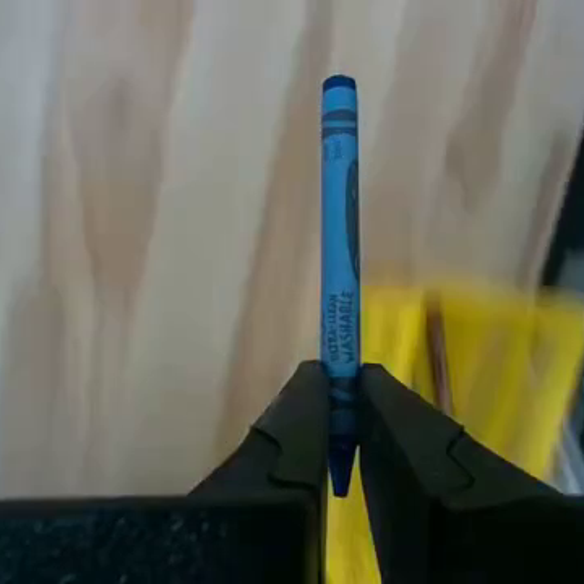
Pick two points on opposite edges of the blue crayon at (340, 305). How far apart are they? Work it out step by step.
True size ≈ 7.8 cm
Edge pixels: (340, 75), (340, 497)
Size in the image = 497 - 75 = 422 px
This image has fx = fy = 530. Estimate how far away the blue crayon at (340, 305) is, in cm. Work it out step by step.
Distance from the camera = focal length × true size / size in the image = 530 × 7.8 / 422 = 9.8 cm
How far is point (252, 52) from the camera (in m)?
0.201
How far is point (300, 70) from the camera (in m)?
0.212
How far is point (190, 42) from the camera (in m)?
0.190
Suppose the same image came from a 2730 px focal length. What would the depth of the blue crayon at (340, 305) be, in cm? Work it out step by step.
Distance from the camera = focal length × true size / size in the image = 2730 × 7.8 / 422 = 50.5 cm
